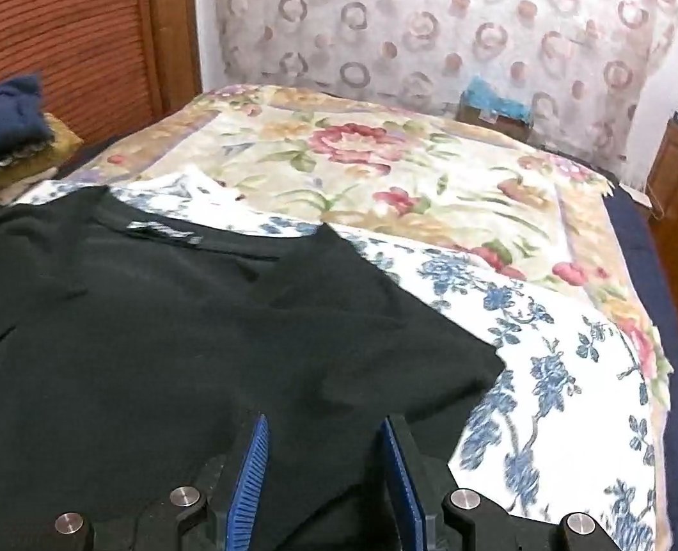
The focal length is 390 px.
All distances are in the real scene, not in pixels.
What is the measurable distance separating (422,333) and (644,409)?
0.137m

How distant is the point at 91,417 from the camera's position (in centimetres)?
13.4

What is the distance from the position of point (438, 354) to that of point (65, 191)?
1.076 ft

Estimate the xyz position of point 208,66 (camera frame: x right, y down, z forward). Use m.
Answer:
(-0.709, -1.203, 1.924)

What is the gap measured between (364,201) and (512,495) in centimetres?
70.1

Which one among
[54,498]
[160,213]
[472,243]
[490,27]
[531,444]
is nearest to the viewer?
[54,498]

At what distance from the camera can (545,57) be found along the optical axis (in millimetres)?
1397

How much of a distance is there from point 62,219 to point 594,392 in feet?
1.167

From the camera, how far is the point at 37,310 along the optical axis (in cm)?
17.6

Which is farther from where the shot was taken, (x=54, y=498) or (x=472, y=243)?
(x=472, y=243)

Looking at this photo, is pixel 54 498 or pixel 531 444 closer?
pixel 54 498

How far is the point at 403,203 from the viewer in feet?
2.597

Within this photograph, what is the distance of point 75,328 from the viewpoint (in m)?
0.169

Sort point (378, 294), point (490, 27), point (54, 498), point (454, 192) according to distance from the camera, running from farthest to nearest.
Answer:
point (490, 27) > point (454, 192) > point (378, 294) > point (54, 498)

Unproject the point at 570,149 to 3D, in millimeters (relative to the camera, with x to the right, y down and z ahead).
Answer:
(1091, -624, 1576)

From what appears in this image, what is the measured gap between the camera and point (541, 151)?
1108 mm

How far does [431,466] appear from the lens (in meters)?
0.087

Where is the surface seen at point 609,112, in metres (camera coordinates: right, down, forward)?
(1.239, -0.783, 1.389)

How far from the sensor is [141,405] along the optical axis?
14.1 centimetres

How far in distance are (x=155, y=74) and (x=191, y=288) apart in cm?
122.9

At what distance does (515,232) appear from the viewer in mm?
750

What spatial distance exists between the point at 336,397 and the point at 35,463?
131 mm

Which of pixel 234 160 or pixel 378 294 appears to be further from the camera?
pixel 234 160
